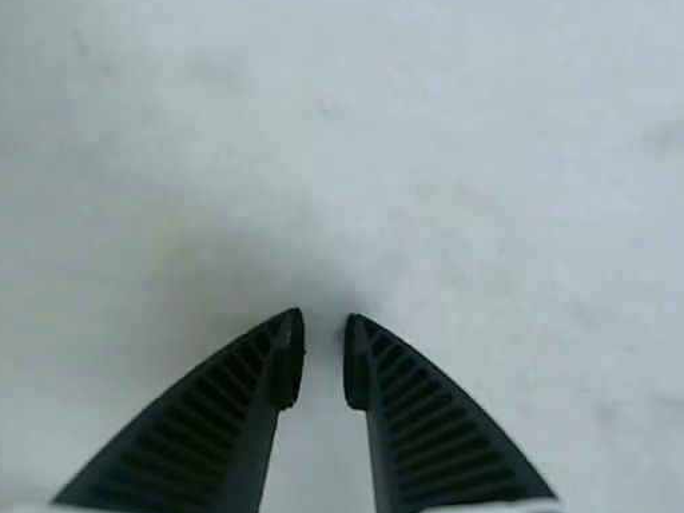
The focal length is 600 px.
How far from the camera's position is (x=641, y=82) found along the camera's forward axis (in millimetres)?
125

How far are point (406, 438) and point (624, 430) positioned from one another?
8.4 centimetres

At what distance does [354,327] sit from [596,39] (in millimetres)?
77

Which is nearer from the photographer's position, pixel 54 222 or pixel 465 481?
pixel 465 481

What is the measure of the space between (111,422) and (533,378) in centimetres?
10.8

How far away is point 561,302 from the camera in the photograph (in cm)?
14.1

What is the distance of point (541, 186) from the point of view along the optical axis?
13.2 centimetres

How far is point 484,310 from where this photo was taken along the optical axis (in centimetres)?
14.2

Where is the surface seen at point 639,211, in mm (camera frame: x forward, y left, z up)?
(133, -65, 10)

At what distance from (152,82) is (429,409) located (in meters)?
0.088

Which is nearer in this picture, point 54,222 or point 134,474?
point 134,474

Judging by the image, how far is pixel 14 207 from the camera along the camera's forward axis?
0.139 m

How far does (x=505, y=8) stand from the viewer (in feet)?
0.398

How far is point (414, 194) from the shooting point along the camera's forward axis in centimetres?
13.4

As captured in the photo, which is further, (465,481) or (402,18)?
(402,18)

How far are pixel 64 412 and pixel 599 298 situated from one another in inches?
5.35

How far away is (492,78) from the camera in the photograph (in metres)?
0.125

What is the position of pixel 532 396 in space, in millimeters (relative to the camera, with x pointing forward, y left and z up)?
(149, -47, -35)

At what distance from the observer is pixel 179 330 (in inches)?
5.77

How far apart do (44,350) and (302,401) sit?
6.5 cm

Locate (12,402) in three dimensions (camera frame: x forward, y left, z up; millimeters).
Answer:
(155, 85, -38)
